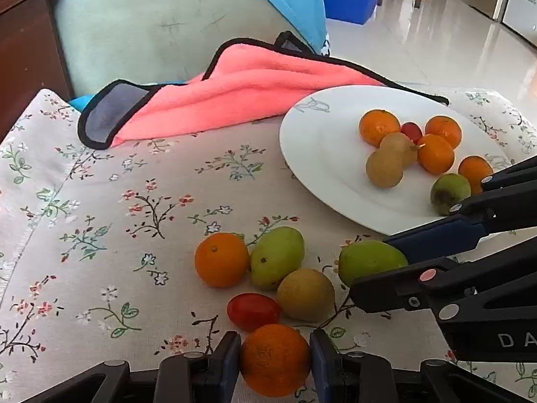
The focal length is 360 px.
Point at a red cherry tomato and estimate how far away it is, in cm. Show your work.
Position in the image: (249, 311)
Edges: (229, 318), (276, 302)
Size in the image = √((276 − 229)² + (318 − 302)²) = 50 px
Physical size ≈ 2.5 cm
Distance = focal length × physical size ÷ size in the image = 360 × 2.5 ÷ 50 = 18.0 cm
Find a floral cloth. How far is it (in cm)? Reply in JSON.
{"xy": [65, 265], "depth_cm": 20.7}
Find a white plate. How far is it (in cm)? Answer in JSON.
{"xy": [324, 149], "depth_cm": 27.2}
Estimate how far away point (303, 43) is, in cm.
36.1
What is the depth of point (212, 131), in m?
0.304
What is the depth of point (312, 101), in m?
0.305
